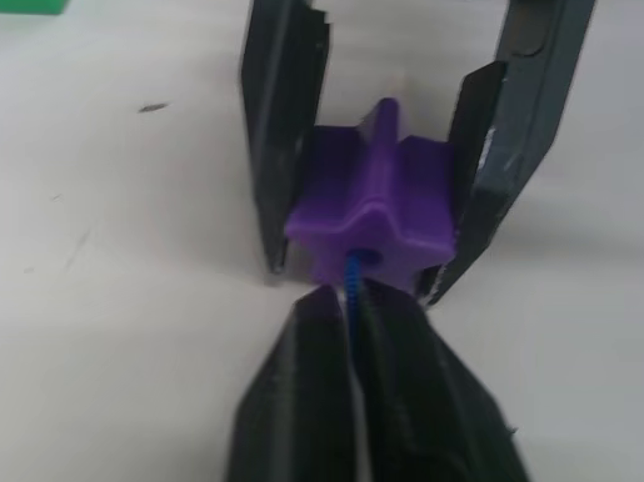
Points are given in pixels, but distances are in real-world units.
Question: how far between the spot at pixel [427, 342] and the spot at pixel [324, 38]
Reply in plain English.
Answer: About 6.1 cm, straight-line.

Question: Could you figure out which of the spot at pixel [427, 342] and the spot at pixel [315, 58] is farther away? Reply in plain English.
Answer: It's the spot at pixel [315, 58].

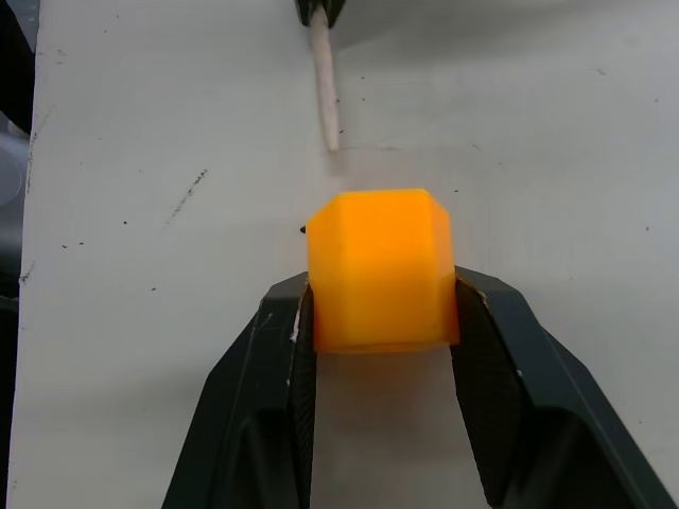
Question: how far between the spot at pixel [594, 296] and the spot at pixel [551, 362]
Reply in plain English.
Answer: About 5.1 cm, straight-line.

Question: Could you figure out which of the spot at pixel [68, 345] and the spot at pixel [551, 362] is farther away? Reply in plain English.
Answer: It's the spot at pixel [68, 345].

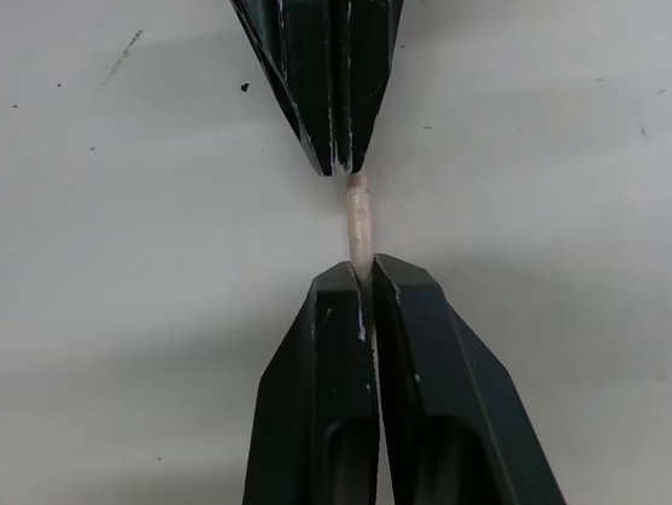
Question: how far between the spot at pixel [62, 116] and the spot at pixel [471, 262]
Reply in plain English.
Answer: About 10.5 cm, straight-line.

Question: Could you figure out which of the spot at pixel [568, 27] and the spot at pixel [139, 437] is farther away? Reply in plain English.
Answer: It's the spot at pixel [568, 27].

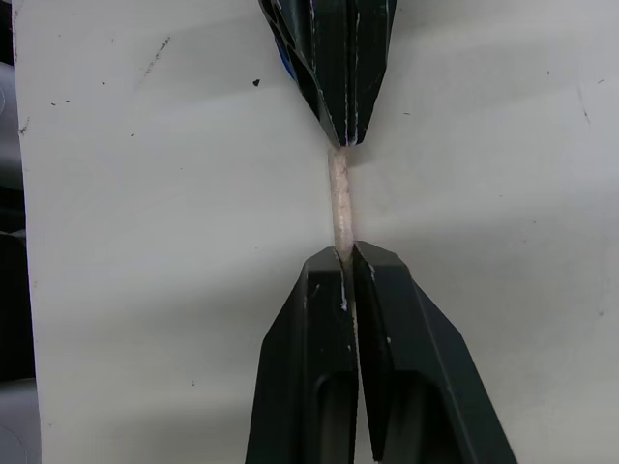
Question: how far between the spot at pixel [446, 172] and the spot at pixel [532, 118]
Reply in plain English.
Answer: About 3.2 cm, straight-line.

